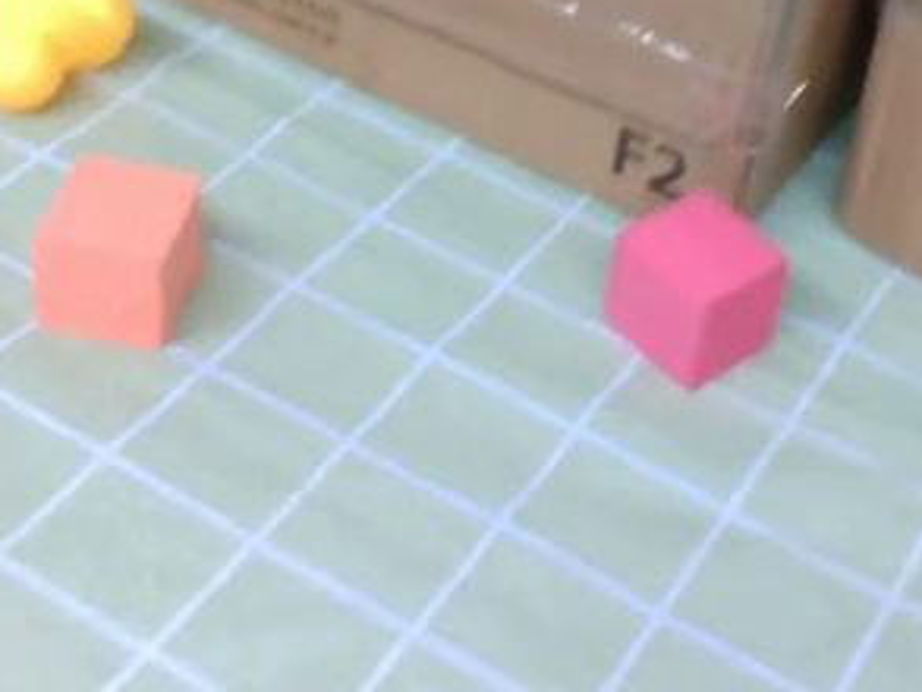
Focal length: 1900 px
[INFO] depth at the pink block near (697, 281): 51.7 cm
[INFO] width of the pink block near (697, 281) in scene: 5.2 cm
